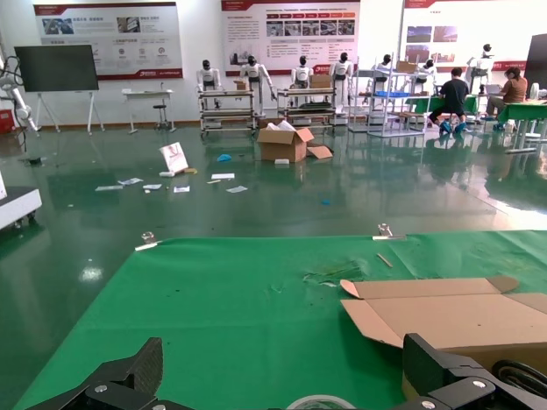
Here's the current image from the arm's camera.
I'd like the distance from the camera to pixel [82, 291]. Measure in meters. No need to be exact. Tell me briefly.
1.8 m from the camera.
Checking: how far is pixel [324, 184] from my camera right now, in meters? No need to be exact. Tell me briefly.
It's about 3.5 m away.
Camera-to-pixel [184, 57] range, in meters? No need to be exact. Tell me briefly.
It's about 5.6 m away.
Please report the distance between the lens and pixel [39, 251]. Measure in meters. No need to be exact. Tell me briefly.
It's about 2.2 m away.
